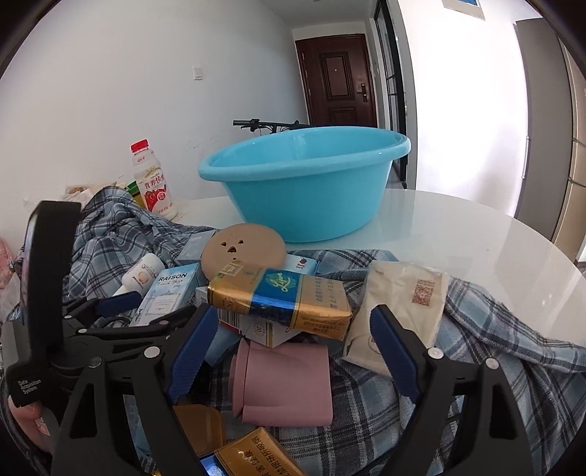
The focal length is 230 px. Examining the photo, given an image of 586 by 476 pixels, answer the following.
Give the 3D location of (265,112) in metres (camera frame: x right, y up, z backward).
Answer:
(-0.248, 1.239, -1.829)

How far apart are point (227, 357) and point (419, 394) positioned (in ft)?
0.483

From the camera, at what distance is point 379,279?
0.136 meters

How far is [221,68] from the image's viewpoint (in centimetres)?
111.5

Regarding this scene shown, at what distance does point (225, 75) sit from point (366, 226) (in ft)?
5.087

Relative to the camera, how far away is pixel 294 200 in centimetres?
21.8

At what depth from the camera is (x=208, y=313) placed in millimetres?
97

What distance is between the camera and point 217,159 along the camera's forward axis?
0.316 metres

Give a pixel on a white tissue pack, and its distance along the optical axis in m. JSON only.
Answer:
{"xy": [399, 311], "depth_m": 0.122}

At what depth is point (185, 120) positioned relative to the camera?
0.950 meters

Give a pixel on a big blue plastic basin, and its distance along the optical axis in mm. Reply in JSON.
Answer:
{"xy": [308, 187], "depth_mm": 203}

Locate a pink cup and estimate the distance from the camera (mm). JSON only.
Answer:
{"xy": [286, 385], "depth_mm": 113}

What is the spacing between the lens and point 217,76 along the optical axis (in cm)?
110.2

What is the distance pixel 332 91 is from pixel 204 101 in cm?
277.4

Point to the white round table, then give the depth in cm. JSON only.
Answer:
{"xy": [476, 238], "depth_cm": 23.0}

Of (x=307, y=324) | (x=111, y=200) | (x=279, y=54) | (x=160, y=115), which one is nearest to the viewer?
(x=307, y=324)

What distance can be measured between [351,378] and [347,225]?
0.176m

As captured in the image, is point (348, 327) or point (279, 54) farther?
point (279, 54)

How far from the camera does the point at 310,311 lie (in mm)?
123

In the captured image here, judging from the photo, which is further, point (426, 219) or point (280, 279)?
point (426, 219)

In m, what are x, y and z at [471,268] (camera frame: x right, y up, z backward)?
(0.202, -0.026, -0.194)
